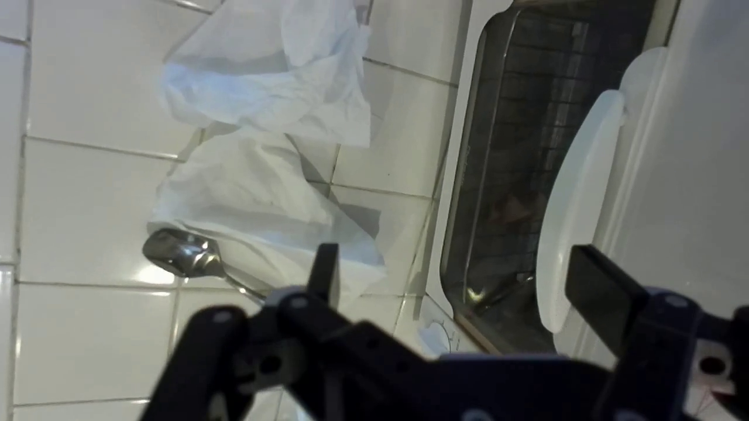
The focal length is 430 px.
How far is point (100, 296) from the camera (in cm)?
34.8
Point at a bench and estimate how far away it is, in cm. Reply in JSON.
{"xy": [87, 216], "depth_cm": 32.6}
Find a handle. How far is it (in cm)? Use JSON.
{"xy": [570, 216], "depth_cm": 23.0}
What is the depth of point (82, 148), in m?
0.311
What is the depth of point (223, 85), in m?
0.306
